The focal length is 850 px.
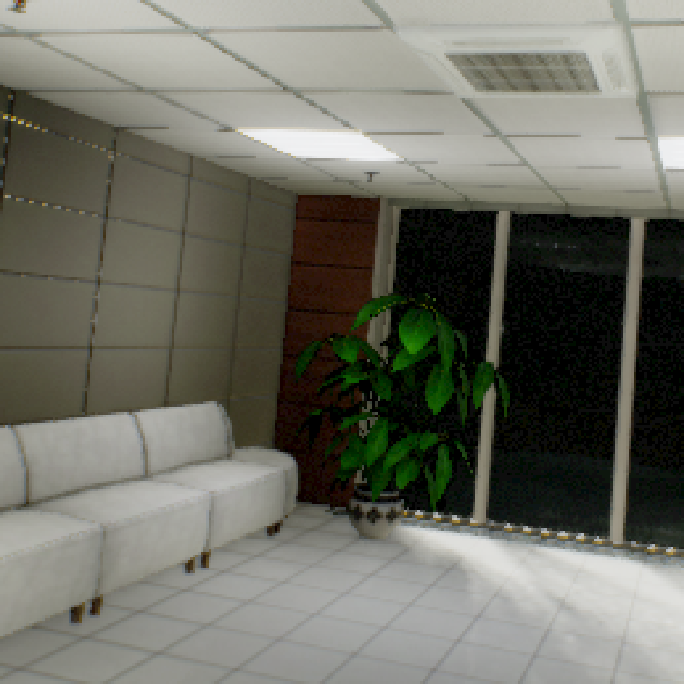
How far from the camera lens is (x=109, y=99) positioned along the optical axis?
18.7 feet

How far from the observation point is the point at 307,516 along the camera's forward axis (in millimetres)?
8713

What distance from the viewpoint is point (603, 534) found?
8221mm

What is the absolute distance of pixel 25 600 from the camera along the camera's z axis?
5.15 meters

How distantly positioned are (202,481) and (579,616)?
121 inches

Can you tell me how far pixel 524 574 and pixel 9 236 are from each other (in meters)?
4.66

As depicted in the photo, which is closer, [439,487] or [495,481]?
[439,487]

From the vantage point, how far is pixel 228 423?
8234 millimetres

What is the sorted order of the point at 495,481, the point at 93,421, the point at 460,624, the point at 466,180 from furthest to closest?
1. the point at 495,481
2. the point at 466,180
3. the point at 93,421
4. the point at 460,624

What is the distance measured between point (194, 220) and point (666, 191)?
4157mm

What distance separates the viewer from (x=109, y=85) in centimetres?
532

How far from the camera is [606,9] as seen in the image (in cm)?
308

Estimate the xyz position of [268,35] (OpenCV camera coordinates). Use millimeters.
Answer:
(-329, -1450, 3949)

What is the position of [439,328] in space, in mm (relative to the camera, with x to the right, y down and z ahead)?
(908, -139, 7510)

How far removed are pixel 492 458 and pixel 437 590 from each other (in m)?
2.37

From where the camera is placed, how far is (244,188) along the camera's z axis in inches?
330

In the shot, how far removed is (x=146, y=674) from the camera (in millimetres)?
4963

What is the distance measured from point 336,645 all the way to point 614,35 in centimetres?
395

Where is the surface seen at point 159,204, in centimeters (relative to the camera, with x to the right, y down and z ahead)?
(-146, -117, 724)

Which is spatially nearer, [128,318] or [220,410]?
[128,318]

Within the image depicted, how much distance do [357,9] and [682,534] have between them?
6.39 m

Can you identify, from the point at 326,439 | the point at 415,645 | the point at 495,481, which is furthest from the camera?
the point at 326,439

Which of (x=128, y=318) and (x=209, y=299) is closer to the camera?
(x=128, y=318)
